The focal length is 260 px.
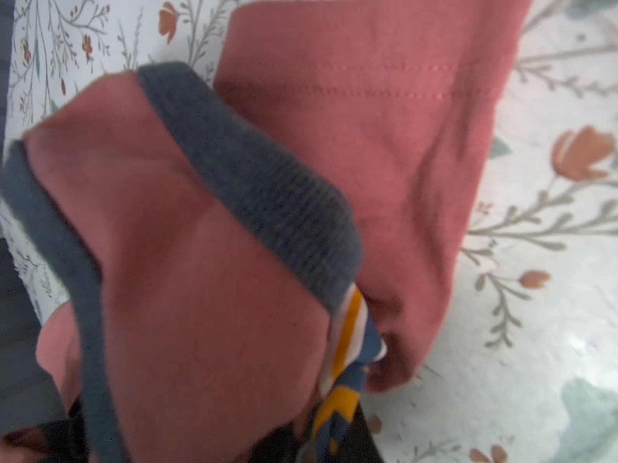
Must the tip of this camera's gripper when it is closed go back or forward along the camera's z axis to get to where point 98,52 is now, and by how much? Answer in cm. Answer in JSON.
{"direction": "forward", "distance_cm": 7.0}

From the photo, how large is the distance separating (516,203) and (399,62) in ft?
0.154

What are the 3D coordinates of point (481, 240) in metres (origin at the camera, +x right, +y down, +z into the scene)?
(0.049, 0.002, 0.073)

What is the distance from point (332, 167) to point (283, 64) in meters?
0.033

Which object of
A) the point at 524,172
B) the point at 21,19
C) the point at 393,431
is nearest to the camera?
the point at 524,172

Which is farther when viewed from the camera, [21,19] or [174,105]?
[21,19]

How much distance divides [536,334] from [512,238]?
26 mm

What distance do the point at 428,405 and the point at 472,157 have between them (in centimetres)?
7.8

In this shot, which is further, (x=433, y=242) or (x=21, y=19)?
(x=21, y=19)

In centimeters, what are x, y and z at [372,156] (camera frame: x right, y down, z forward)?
(1.9, -2.1, 7.7)

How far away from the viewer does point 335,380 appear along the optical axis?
6.7 cm

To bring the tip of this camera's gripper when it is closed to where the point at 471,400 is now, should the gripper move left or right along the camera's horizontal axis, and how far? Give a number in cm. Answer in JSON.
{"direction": "right", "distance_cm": 5.0}

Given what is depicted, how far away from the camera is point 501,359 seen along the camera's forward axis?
7.5cm

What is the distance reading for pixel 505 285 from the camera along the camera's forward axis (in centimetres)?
7.2

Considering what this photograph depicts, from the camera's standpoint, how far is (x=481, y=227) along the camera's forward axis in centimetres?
7.3

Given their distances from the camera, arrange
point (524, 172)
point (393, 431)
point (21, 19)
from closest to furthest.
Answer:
point (524, 172), point (393, 431), point (21, 19)

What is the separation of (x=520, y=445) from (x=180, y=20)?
0.201 metres

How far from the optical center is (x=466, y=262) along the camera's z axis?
76mm

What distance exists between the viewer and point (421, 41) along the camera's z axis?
0.067m

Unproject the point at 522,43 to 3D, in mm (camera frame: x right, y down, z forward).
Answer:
(52, -43, 62)

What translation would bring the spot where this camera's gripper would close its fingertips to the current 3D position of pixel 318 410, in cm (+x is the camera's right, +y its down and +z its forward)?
(0.1, -0.8, -2.7)

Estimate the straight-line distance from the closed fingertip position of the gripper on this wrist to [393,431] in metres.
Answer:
0.037

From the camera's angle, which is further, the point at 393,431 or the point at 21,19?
the point at 21,19

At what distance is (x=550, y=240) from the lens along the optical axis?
6.6cm

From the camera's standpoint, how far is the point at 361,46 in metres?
0.071

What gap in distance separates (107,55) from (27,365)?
38.2 cm

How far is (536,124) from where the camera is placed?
0.208 ft
